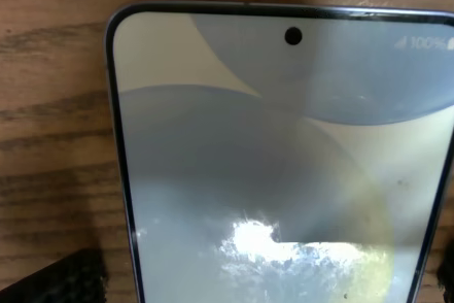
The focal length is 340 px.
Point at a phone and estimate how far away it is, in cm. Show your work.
Location: (290, 105)
Edge pixels: (120, 167), (451, 167)
Span in pixels = 451 - 120 = 331 px
Physical span ≈ 7.5 cm
Distance from the camera = focal length · physical span / span in pixels = 340 · 7.5 / 331 = 7.7 cm
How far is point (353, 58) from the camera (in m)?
0.07
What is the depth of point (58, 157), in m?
0.08
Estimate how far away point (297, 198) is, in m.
0.08
